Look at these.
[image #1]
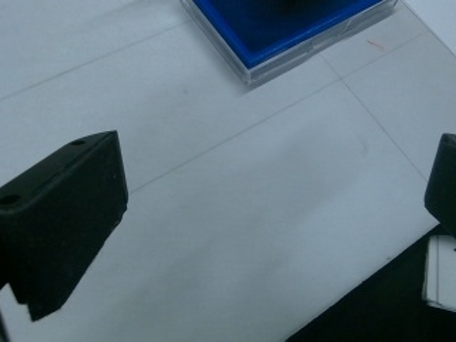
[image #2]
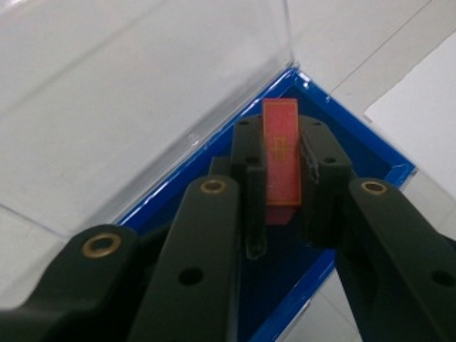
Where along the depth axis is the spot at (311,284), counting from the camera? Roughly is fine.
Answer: 13 centimeters
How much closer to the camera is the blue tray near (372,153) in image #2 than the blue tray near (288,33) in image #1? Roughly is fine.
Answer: 5 centimeters
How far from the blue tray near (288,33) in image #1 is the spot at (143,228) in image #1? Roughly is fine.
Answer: 15 centimeters
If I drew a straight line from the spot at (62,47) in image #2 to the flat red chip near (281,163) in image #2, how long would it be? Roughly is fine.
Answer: 16 centimeters
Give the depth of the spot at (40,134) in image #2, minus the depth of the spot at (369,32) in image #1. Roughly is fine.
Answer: -4 centimeters
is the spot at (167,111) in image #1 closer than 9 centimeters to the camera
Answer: no
